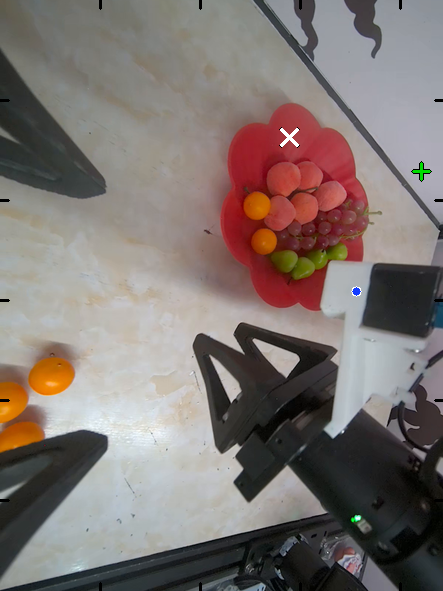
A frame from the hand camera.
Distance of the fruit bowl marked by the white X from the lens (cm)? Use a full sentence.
Along the camera's viewing axis, the fruit bowl marked by the white X is 33.1 cm out.
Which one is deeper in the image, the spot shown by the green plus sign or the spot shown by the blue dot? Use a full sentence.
Of the spot shown by the blue dot and the spot shown by the green plus sign, the one sitting further away is the spot shown by the green plus sign.
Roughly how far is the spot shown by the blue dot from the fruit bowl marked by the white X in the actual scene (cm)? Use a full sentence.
The distance from the spot shown by the blue dot to the fruit bowl marked by the white X is 29.3 cm.
